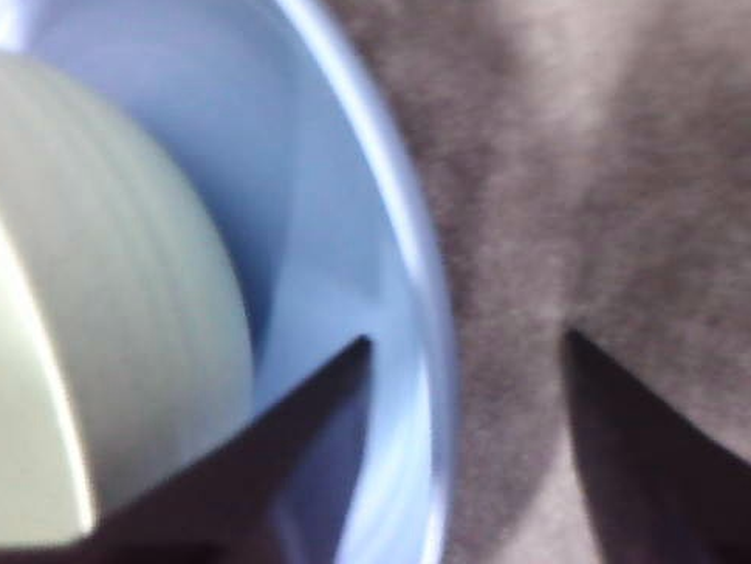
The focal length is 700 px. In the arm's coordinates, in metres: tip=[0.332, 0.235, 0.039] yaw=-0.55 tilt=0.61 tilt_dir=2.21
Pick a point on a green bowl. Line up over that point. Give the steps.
Green bowl: at (84, 333)
Going straight down, the gripper lands at: (471, 357)
Offset right in the picture ≈ -0.027 m
Offset up in the picture ≈ 0.015 m
Picture right, in the arm's axes = (cos(yaw), sin(yaw)) = (cos(-0.55), sin(-0.55)) = (0.853, -0.523)
Picture up, in the arm's axes = (-sin(yaw), cos(yaw)) = (0.523, 0.853)
Move = offset right × picture right + offset up × picture up = -0.027 × (0.853, -0.523) + 0.015 × (0.523, 0.853) = (-0.015, 0.027) m
New position = tip + move = (0.332, 0.235) + (-0.015, 0.027) = (0.317, 0.262) m
Length of the move = √((-0.015)² + 0.027²) = 0.031 m
Lined up before the move (within 0.02 m)? 0.031 ≥ 0.02, so no
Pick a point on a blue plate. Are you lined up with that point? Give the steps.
Blue plate: at (316, 163)
Going straight down, the gripper lands at: (471, 357)
Offset right in the picture ≈ -0.028 m
Offset up in the picture ≈ 0.033 m
Picture right, in the arm's axes = (cos(yaw), sin(yaw)) = (cos(-0.55), sin(-0.55)) = (0.853, -0.523)
Picture up, in the arm's axes = (-sin(yaw), cos(yaw)) = (0.523, 0.853)
Move = offset right × picture right + offset up × picture up = -0.028 × (0.853, -0.523) + 0.033 × (0.523, 0.853) = (-0.007, 0.043) m
New position = tip + move = (0.332, 0.235) + (-0.007, 0.043) = (0.325, 0.278) m
Length of the move = √((-0.007)² + 0.043²) = 0.044 m
Lined up (within 0.02 m)? 0.044 ≥ 0.02, so no
